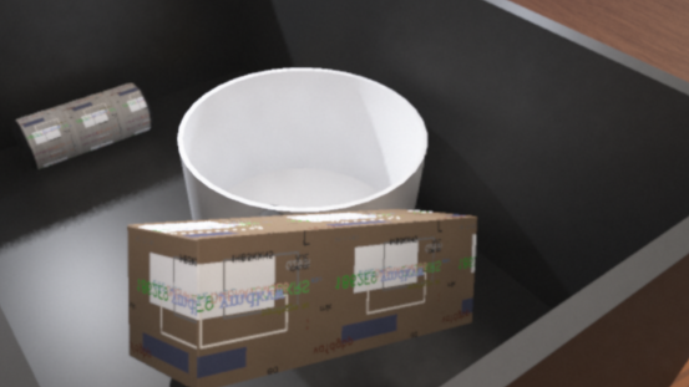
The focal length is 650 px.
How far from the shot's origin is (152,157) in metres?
0.686

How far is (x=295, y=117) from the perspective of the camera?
0.638 meters

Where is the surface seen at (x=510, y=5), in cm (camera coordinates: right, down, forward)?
(11.7, -13.3, 48.3)

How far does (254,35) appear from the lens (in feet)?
2.555

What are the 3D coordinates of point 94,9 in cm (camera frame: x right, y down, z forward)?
(-25.8, -19.0, 67.1)

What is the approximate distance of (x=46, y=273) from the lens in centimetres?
55.2

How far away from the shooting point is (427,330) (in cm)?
40.3

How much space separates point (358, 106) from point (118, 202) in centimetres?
25.0

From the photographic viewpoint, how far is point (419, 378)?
19.26 inches

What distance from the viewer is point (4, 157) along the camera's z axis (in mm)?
675

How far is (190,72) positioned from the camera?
30.97 inches

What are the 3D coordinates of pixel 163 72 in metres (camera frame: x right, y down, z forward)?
(-0.212, -0.141, 0.763)

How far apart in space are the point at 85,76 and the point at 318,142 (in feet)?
0.886

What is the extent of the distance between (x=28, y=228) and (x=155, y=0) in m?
0.282

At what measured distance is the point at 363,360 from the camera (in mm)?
500
